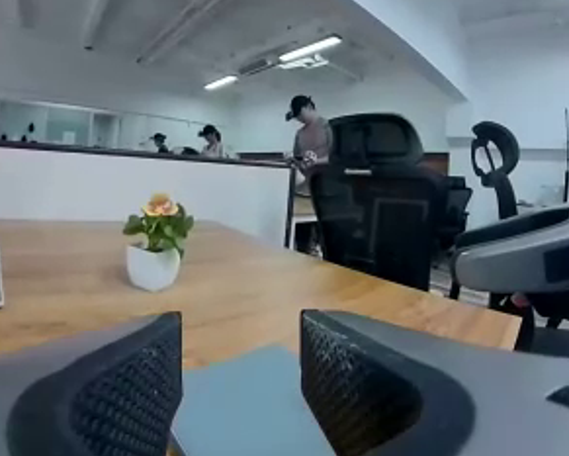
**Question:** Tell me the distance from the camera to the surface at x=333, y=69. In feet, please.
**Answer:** 16.0

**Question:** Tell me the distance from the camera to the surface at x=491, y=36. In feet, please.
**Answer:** 10.8

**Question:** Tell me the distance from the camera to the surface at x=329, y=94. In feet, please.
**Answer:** 16.9

